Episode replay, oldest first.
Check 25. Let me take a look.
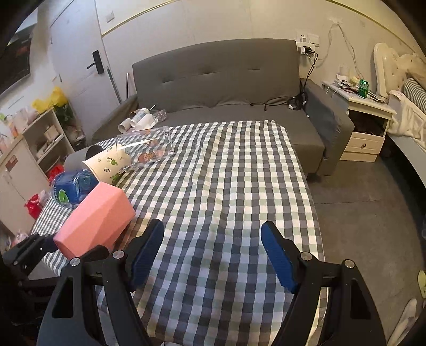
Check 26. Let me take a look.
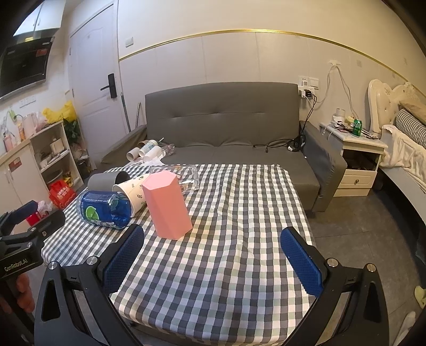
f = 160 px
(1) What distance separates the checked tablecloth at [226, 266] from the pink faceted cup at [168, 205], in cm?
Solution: Around 11.7 cm
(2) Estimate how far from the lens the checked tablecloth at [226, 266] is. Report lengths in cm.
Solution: Around 19.6 cm
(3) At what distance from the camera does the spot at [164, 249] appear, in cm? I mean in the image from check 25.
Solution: Around 17.1 cm
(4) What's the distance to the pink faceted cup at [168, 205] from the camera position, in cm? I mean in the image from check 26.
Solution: Around 22.5 cm
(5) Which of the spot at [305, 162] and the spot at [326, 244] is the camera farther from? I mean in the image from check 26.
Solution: The spot at [305, 162]
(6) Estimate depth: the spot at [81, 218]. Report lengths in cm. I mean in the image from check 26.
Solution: Around 24.7 cm
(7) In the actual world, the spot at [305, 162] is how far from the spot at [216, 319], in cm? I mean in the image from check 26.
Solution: Around 93.3 cm
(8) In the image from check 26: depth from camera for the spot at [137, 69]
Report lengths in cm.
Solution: Around 109.6 cm
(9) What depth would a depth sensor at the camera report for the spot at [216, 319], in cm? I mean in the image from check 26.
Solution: Around 13.7 cm
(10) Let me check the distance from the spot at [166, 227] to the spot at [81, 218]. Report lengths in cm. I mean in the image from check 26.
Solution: Around 19.2 cm
